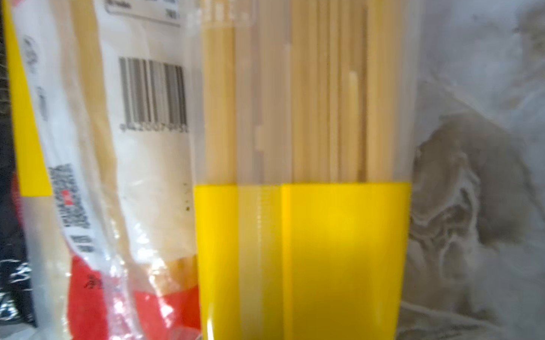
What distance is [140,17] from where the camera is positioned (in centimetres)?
8.7

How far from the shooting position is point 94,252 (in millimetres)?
109

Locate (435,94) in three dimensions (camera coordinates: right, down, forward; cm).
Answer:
(5.6, -2.4, 8.3)

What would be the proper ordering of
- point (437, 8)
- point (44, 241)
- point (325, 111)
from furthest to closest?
point (44, 241) → point (437, 8) → point (325, 111)

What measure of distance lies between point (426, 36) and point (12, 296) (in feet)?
0.74

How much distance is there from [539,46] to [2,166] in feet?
0.75

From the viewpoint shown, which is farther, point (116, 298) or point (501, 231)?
point (116, 298)

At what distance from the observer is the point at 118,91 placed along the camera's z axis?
0.09 metres

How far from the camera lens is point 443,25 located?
81mm

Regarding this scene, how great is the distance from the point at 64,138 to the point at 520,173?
0.15 meters

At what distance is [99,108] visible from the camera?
0.09 m

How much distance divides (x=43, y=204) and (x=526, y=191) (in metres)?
0.20

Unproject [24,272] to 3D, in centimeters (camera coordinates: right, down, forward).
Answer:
(-13.1, 5.2, 14.7)

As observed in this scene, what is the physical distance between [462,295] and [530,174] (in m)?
0.04

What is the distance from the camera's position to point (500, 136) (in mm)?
75

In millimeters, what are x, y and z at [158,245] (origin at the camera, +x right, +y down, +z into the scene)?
(-37, 24, 87)

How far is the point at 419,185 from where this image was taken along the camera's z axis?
0.284ft

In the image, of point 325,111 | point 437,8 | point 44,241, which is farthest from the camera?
point 44,241

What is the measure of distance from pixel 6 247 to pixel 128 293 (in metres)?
0.10

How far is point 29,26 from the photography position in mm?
97

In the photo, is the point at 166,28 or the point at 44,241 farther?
the point at 44,241

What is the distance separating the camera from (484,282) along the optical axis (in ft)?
0.26

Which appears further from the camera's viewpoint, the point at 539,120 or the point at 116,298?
the point at 116,298
